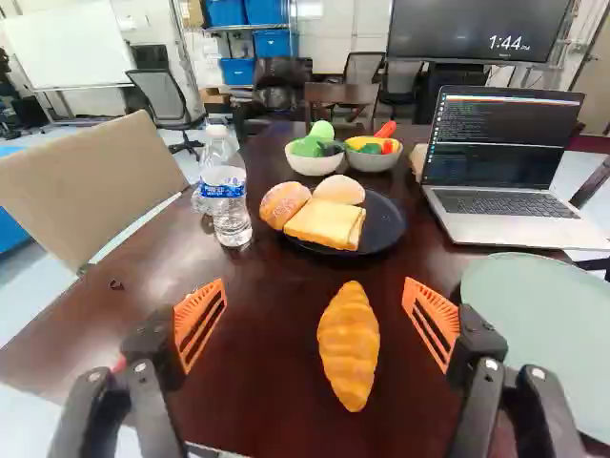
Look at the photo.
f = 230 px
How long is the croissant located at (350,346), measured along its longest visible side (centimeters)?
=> about 13.6 cm
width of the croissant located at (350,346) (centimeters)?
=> about 6.3 cm
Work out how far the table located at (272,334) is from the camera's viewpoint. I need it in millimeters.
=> about 271 mm
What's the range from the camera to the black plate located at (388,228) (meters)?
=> about 0.424 m
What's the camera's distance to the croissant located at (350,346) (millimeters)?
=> about 221 mm
